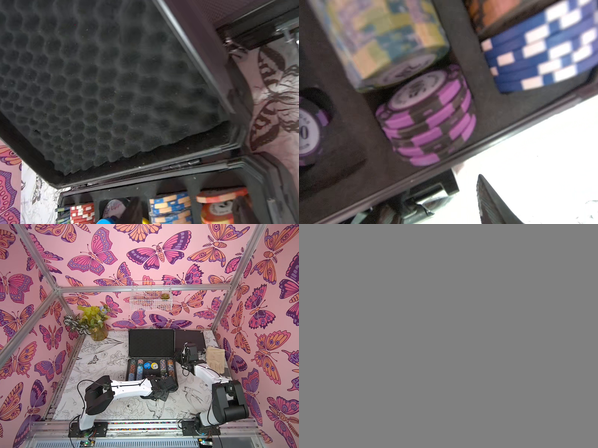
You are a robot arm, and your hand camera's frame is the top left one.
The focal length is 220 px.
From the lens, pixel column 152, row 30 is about 0.15 meters away.
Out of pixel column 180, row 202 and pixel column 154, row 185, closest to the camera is pixel column 180, row 202.
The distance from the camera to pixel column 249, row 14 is 0.13 meters.
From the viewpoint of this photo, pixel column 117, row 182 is 0.26 meters away.
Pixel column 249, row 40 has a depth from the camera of 0.16 meters.
